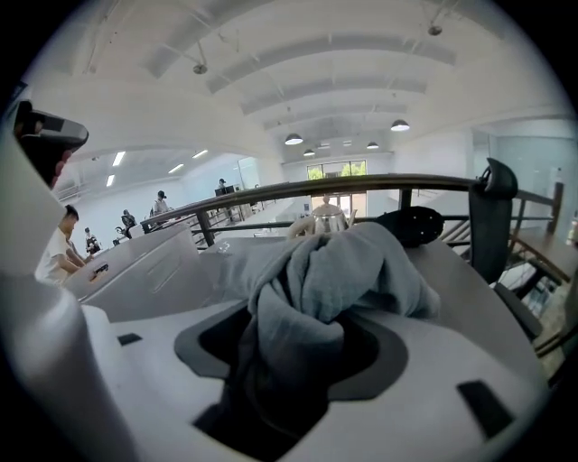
Which one is farther, camera-wise: the spot at <237, 149> or the spot at <256, 133>?
=> Probably the spot at <256, 133>.
If you measured from the camera, would the spot at <238, 133> or the spot at <215, 121> be closer?
=> The closer one is the spot at <215, 121>.
Can you tell if the spot at <321, 123> is closer to the camera than the spot at <293, 234>?
=> no
Please tell me the depth of the spot at <278, 110> as seen from the camera.
=> Maybe 359 cm.
how far away is the spot at <238, 133> from the spot at <215, 121>
=> About 97 cm apart.
